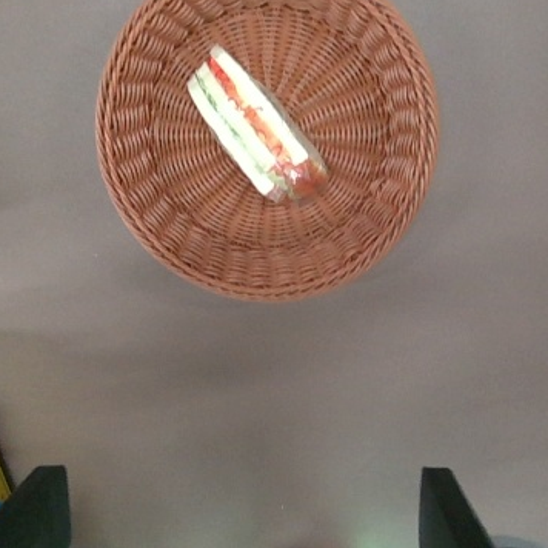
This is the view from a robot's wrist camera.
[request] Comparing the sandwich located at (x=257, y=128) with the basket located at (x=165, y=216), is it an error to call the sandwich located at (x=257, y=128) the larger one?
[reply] yes
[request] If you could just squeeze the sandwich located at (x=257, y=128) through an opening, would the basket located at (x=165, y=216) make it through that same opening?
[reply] no
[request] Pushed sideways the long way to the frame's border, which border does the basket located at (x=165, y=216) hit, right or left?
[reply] right
